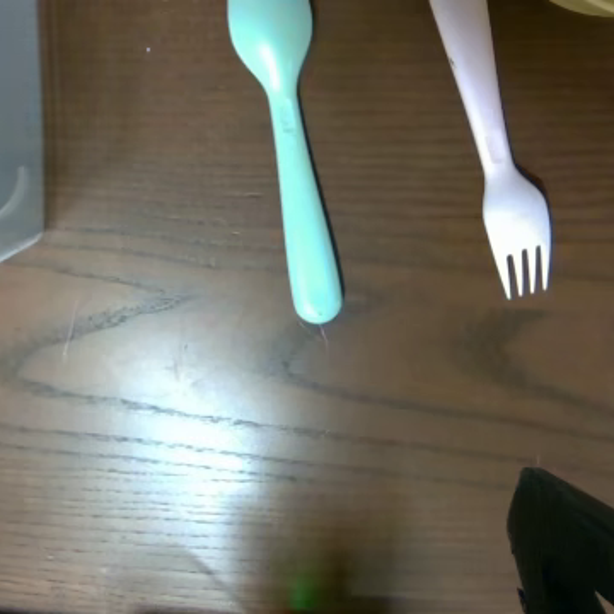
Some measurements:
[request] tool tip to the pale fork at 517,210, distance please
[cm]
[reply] 19.4 cm away.
